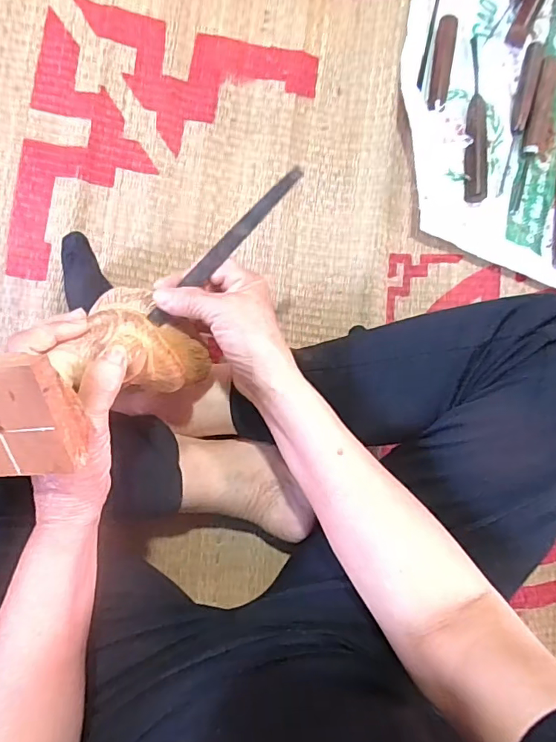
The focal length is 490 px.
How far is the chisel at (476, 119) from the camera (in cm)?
55.3
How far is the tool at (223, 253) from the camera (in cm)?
38.2
